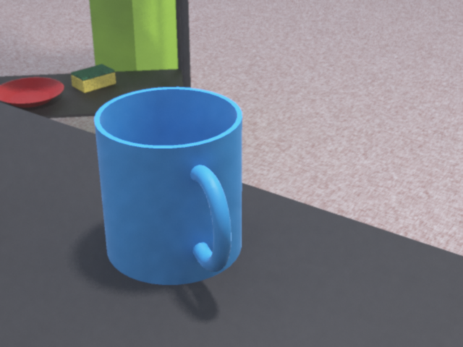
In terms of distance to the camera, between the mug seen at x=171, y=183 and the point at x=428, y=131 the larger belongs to the point at x=428, y=131.
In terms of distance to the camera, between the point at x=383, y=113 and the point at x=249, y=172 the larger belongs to the point at x=383, y=113.
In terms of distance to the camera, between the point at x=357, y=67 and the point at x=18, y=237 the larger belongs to the point at x=357, y=67.
